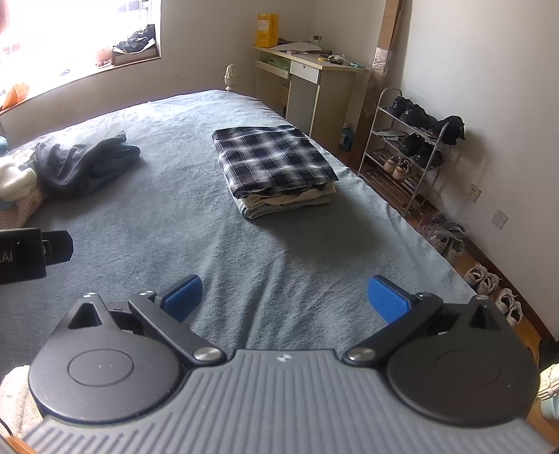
### Which one is closer to the lens, the spot at pixel (201, 104) or the spot at pixel (351, 57), in this image?
the spot at pixel (201, 104)

### Check: the spot at pixel (432, 288) nearer than 10 centimetres to camera?
no

### Could you estimate how far the spot at pixel (291, 307) is from the camera (cm)? Write numbers in words.
twenty-five centimetres

### How far is the spot at pixel (306, 251) from where the picture was taken (cm)? Write numbers in words.
thirty centimetres

### Between the spot at pixel (449, 95) and the spot at pixel (132, 156), what's closest to the camera?
the spot at pixel (132, 156)

### Measure the spot at pixel (432, 288) to the spot at pixel (449, 95), straight line. Use cm. Write numbers in words.
seventy-five centimetres

